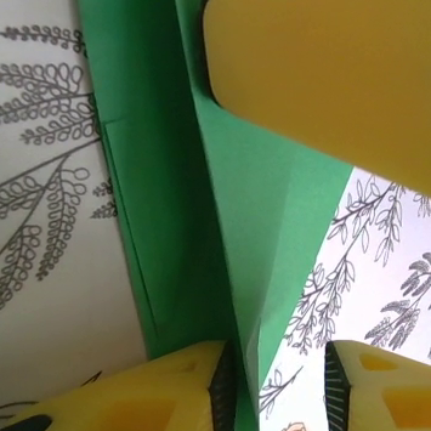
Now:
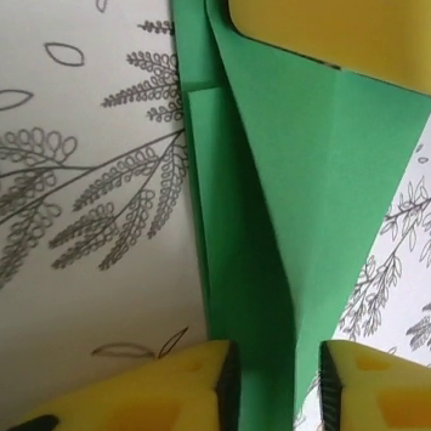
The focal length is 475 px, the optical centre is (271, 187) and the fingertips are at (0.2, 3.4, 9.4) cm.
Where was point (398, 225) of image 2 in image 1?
[348, 227]
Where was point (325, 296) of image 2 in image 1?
[271, 312]
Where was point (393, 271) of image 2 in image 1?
[346, 276]
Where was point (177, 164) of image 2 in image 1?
[68, 191]
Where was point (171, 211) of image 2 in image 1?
[66, 246]
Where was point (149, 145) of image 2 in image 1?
[28, 173]
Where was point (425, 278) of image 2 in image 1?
[382, 278]
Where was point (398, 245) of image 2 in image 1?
[350, 248]
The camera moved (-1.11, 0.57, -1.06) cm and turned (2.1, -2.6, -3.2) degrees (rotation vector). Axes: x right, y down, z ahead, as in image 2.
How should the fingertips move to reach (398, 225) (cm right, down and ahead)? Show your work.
In image 1: (348, 227)
Lens distortion: small
Without the rotation = (348, 227) rotated by (-2.1, 2.6, 3.2) degrees = (368, 250)
Disparity in x = 368 - 398 = -30 px
Pixels from centre = 368 - 271 = 97 px
Depth = (focal length × move right - pixels from centre × move ahead) / disparity = (475 × (-1.11) - 97 × (-1.06)) / (-30) = (-527.25 - (-102.82)) / (-30) = -424.43 / (-30) = 14.1 cm
Right of the camera = (x - centre x) × depth / focal length = (398 - 271) × 14.1 / 475 = 3.8 cm
Down from the camera = (y - centre y) × depth / focal length = (225 - 187) × 14.1 / 475 = 1.1 cm
From the fingertips = (right, down, depth) - fingertips = (3.8, 1.1, 14.1) - (0.2, 3.4, 9.4) = (3.6, -2.3, 4.7) cm
Would closing now pinch that exact spot? no
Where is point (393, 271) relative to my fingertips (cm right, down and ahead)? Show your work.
In image 1: (346, 276)
Lens distortion: small
Without the rotation = (346, 276) rotated by (-2.1, 2.6, 3.2) degrees = (363, 300)
Disparity in x = 363 - 393 = -30 px
Pixels from centre = 363 - 271 = 92 px
Depth = (focal length × move right - pixels from centre × move ahead) / disparity = (475 × (-1.11) - 92 × (-1.06)) / (-30) = (-527.25 - (-97.52)) / (-30) = -429.73 / (-30) = 14.3 cm
Right of the camera = (x - centre x) × depth / focal length = (393 - 271) × 14.3 / 475 = 3.7 cm
Down from the camera = (y - centre y) × depth / focal length = (271 - 187) × 14.3 / 475 = 2.5 cm
From the fingertips = (right, down, depth) - fingertips = (3.7, 2.5, 14.3) - (0.2, 3.4, 9.4) = (3.5, -0.9, 4.9) cm
Would closing now pinch that exact spot? no
